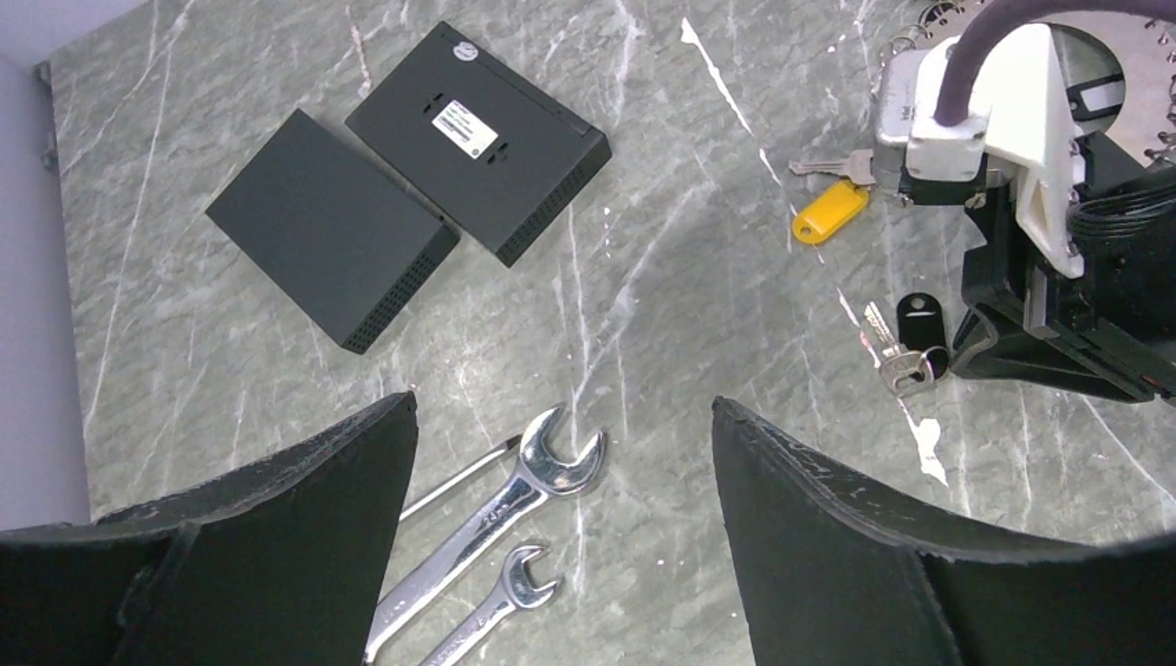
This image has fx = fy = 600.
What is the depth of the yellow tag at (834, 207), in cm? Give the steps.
True size ≈ 4.6 cm
Opposite edges: (797, 239), (859, 187)
Size in the image = √((859 - 797)² + (239 - 187)²) = 81 px
Distance from the camera = focal length × true size / size in the image = 600 × 4.6 / 81 = 34.1 cm
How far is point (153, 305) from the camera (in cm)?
43.8
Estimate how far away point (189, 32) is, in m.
0.506
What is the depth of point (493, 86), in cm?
39.1
